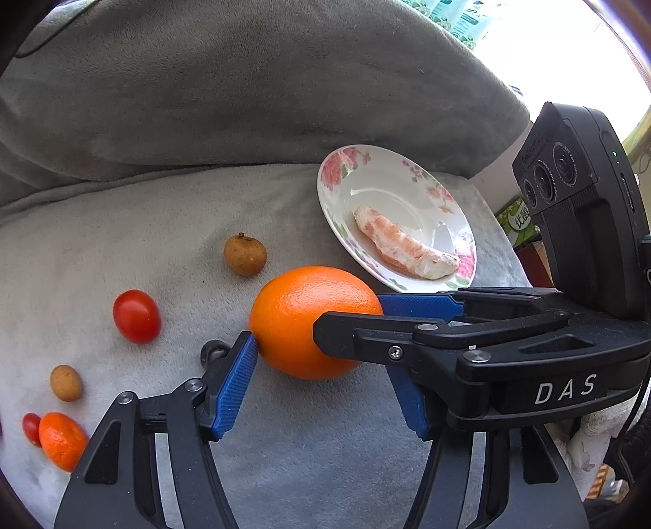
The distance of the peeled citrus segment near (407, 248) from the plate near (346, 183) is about 87 mm.
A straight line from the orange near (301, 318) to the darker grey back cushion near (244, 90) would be 162 mm long.
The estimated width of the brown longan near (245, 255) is 31 mm.
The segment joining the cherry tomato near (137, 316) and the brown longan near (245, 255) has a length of 79 mm.
